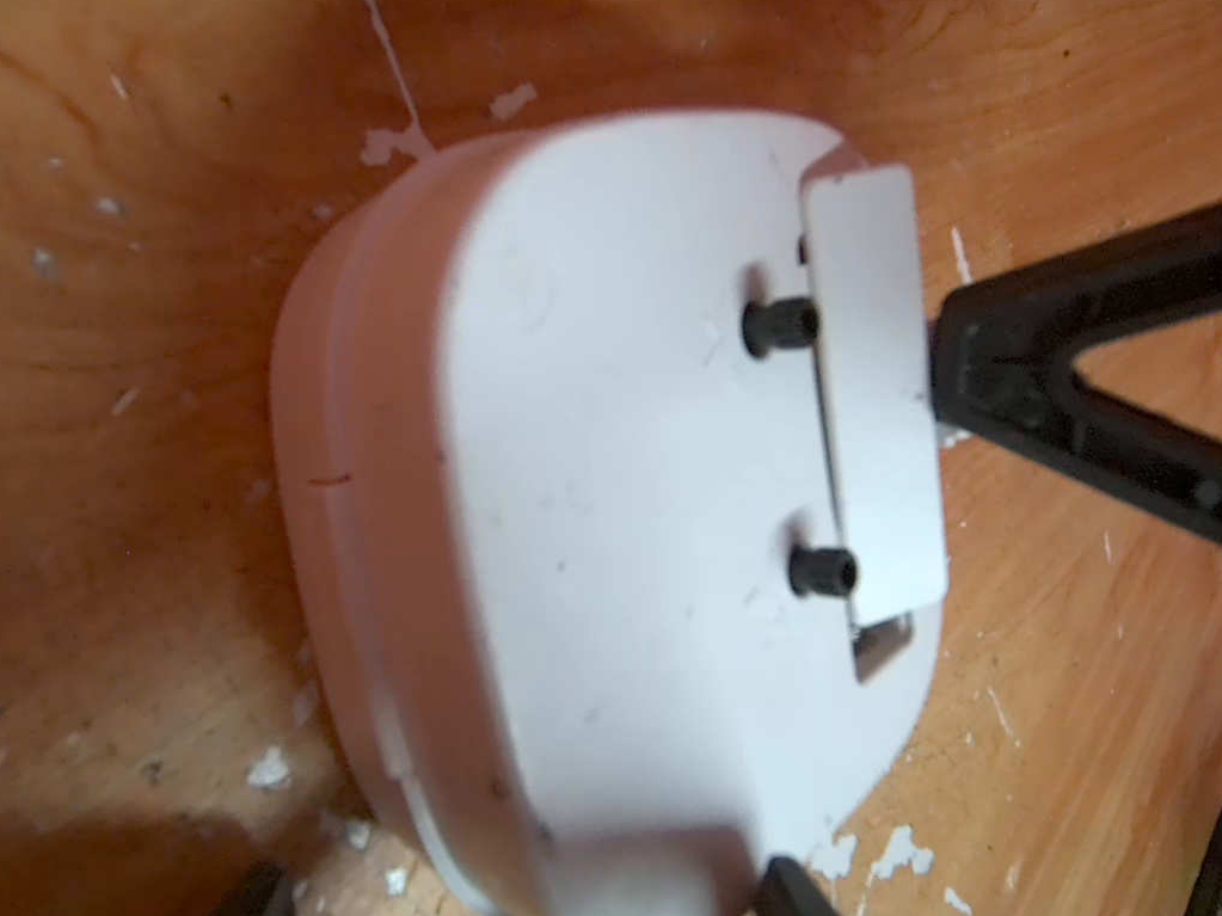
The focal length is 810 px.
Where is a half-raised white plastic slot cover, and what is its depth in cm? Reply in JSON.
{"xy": [867, 374], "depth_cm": 10.7}
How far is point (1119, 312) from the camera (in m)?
0.104
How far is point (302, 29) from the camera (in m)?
0.101
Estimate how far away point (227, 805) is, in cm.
9.4
